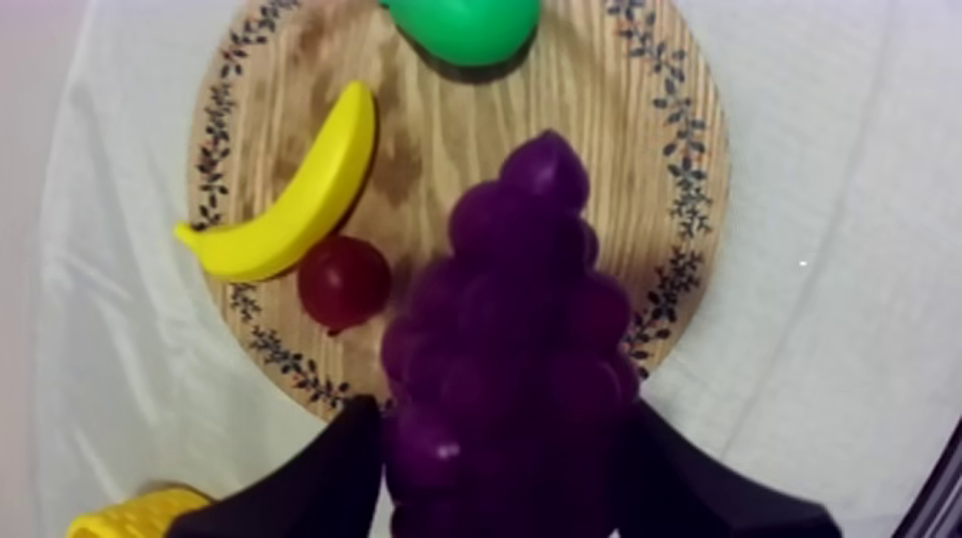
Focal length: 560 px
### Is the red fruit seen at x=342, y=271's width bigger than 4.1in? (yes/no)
No.

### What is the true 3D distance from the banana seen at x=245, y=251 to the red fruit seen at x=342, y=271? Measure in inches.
I get 2.7in.

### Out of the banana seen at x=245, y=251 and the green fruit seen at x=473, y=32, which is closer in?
The green fruit sits closer.

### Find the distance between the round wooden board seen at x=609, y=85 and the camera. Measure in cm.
27.5cm.

